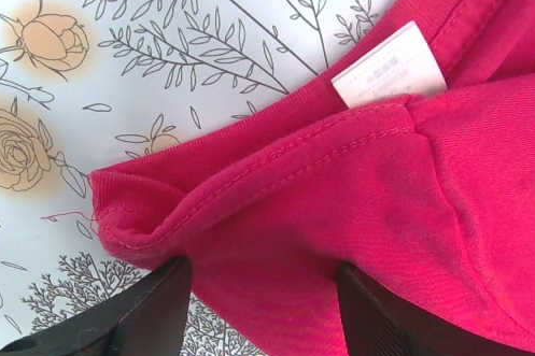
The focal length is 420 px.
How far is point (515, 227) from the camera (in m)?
0.139
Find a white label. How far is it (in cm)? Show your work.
Position in the image: (399, 67)
Edges: (351, 107), (432, 53)
Apparent size = sqrt((432 - 351)^2 + (107 - 53)^2) = 97 px
Real size: about 2.6 cm
Depth = focal length * real size / apparent size = 420 * 2.6 / 97 = 11.3 cm
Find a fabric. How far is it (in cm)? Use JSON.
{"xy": [469, 196], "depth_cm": 13.1}
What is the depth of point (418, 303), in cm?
14.8
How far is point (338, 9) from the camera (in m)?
0.120
